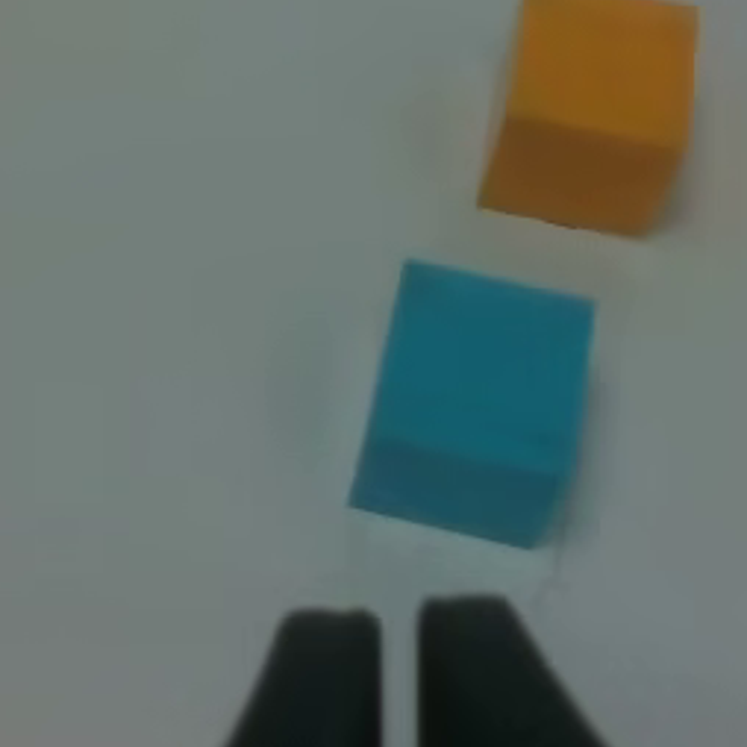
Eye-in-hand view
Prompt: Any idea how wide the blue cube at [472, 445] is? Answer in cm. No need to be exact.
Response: About 4 centimetres

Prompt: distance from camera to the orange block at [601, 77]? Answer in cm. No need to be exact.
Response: About 39 centimetres

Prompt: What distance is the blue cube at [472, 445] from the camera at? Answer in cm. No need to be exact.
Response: About 34 centimetres

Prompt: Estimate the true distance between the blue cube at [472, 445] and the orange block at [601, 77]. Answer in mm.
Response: About 94 millimetres

